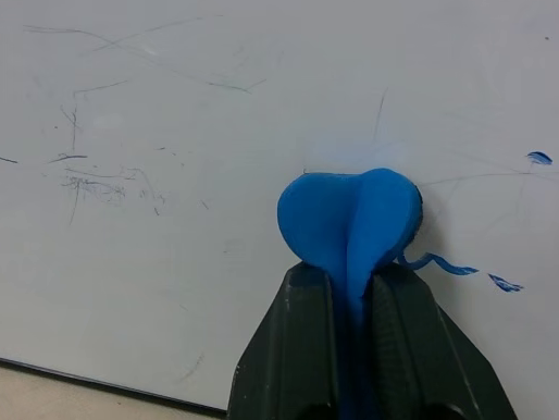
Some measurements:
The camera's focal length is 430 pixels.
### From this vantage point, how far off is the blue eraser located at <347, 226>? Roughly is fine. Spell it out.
Nine centimetres

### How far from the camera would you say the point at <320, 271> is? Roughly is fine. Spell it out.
Nine centimetres

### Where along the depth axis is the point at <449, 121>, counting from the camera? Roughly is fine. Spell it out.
Ten centimetres

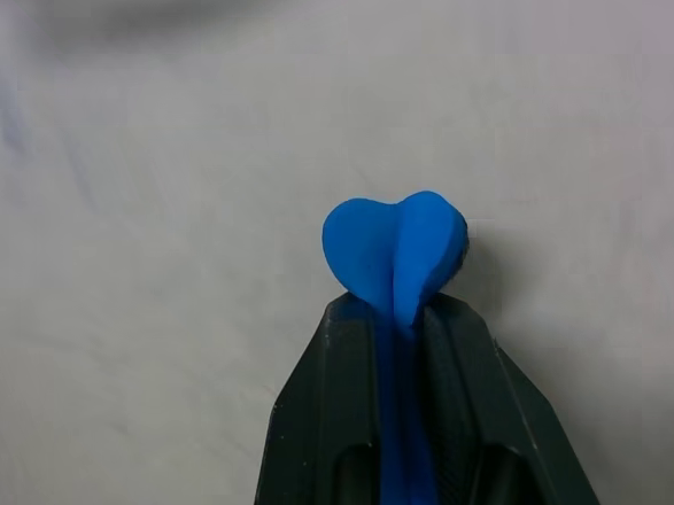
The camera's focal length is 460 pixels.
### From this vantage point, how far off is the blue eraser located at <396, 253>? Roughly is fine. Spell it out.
Nine centimetres

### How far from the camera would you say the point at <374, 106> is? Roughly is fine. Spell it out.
Thirteen centimetres

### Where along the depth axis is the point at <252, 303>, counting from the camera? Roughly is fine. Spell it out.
Thirteen centimetres

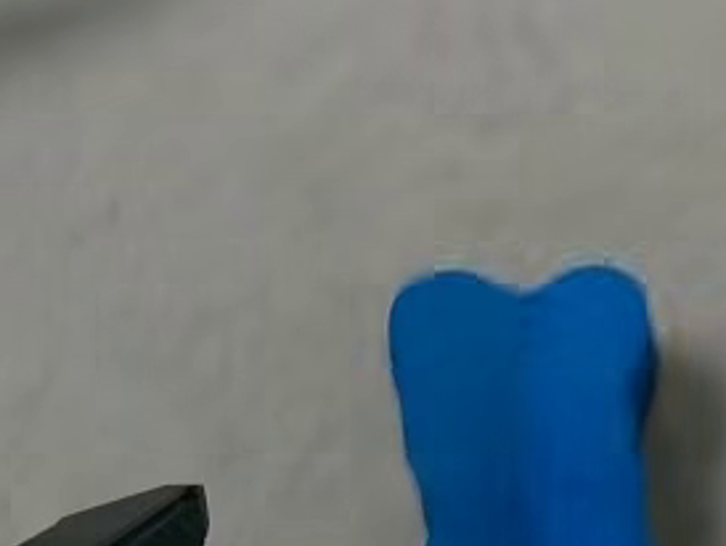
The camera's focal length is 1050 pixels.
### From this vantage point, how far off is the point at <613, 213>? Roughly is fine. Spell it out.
Seventeen centimetres

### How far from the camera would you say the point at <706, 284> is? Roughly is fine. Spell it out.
Sixteen centimetres

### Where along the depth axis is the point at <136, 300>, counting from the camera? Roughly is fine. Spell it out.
Seventeen centimetres

